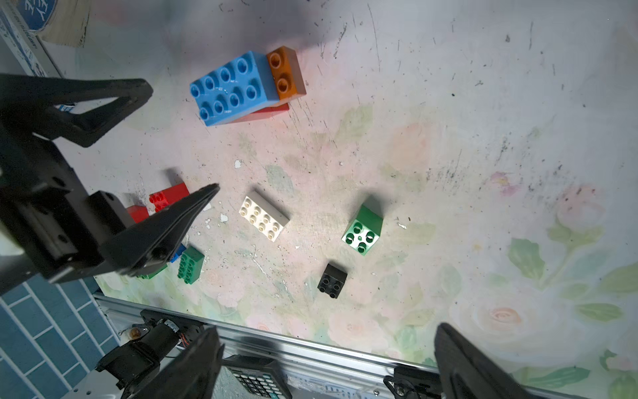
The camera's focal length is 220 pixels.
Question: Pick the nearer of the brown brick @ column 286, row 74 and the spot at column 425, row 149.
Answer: The brown brick @ column 286, row 74

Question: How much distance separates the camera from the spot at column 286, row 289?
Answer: About 0.370m

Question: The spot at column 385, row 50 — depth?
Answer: About 0.209m

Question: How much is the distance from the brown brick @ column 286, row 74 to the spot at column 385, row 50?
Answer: About 0.103m

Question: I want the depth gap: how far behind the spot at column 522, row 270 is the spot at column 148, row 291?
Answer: About 0.285m

